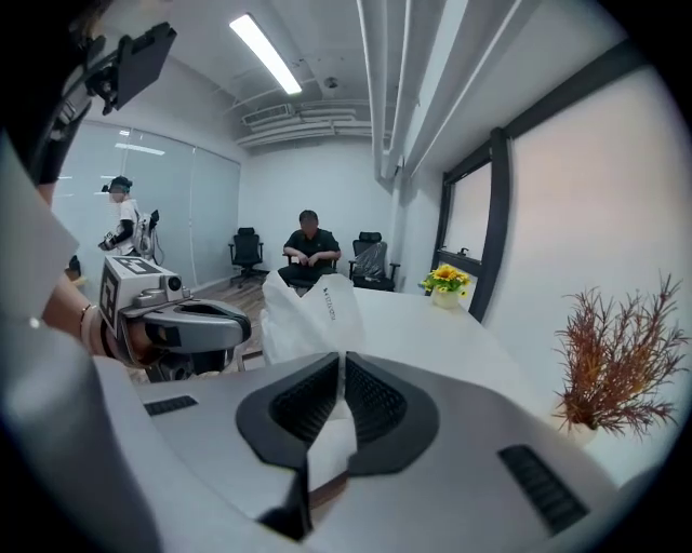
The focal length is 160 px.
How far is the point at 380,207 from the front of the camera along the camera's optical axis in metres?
2.678

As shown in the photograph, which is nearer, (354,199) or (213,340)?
(213,340)

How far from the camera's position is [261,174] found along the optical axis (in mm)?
2822

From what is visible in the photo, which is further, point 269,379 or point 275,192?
point 275,192

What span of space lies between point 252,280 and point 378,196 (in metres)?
2.857

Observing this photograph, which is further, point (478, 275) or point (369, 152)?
point (369, 152)

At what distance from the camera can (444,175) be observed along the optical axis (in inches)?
57.15

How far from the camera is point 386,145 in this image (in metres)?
2.223

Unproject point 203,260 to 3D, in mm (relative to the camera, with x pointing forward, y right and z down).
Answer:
(2353, -2491, -243)

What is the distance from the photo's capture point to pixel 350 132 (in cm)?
216.0

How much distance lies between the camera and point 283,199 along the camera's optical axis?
9.496ft

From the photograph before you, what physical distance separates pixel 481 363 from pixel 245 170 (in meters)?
4.291

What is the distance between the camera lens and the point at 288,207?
2.925 meters

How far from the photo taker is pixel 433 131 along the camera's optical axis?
1.047 meters

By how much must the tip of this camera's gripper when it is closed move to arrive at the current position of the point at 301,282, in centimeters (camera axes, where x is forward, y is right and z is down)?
(173.6, -50.2, 3.7)

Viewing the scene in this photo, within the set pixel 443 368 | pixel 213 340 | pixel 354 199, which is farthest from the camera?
pixel 354 199

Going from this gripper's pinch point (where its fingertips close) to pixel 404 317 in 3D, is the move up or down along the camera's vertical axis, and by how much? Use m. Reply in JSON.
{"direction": "down", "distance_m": 0.099}

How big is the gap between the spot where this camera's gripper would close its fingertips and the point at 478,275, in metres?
1.223

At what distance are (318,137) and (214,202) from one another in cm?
225.4

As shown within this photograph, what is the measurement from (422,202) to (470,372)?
1748 mm

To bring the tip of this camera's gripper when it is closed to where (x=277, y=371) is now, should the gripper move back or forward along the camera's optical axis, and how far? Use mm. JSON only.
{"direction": "back", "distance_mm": 31}

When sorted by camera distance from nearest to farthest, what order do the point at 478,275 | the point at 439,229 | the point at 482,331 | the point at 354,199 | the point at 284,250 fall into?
the point at 482,331
the point at 478,275
the point at 439,229
the point at 284,250
the point at 354,199

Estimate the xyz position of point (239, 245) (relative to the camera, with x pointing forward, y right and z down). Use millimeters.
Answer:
(2946, -2134, -584)

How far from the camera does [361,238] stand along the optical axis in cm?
245.5

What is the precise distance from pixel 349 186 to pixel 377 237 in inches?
43.19

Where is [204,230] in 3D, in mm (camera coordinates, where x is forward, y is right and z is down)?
(2280, -2437, -766)

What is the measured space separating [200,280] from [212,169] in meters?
1.978
